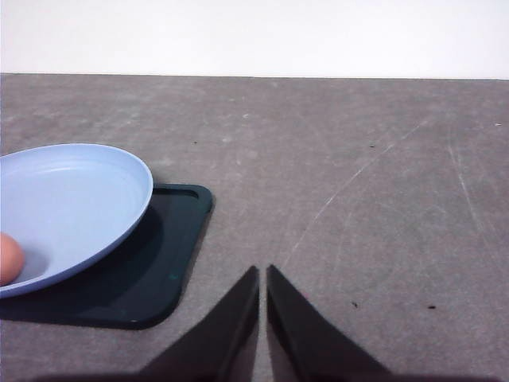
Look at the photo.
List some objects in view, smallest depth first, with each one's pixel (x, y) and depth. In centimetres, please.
orange round object: [12, 258]; 25.1 cm
black tray: [140, 283]; 26.4 cm
light blue plate: [67, 207]; 33.6 cm

